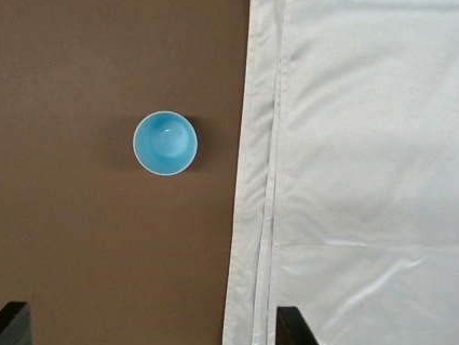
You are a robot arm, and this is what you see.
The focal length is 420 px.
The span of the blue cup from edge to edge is 3.3 inches.
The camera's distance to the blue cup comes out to 22.6 inches.
